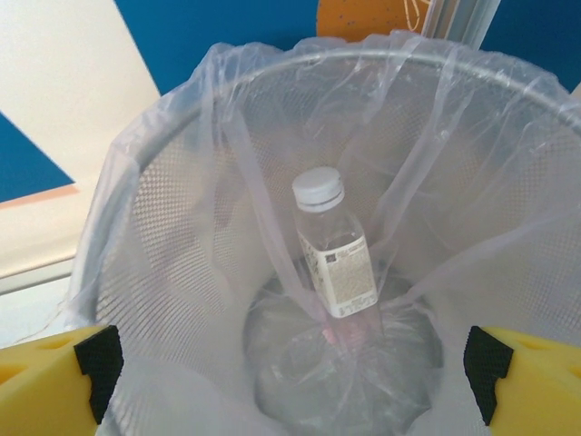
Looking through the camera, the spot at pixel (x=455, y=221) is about 27.0 centimetres away.
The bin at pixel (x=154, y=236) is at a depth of 19.7 centimetres.
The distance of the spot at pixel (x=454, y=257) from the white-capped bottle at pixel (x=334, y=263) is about 9.5 centimetres.
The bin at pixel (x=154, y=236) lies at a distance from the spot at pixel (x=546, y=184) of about 22.1 centimetres.
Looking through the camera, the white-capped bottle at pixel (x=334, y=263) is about 28.7 centimetres away.
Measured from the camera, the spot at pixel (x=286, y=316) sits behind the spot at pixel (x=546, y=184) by 21.1 centimetres.
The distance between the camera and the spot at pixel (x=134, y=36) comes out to 26.6 centimetres.
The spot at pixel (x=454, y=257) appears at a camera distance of 28.2 centimetres.
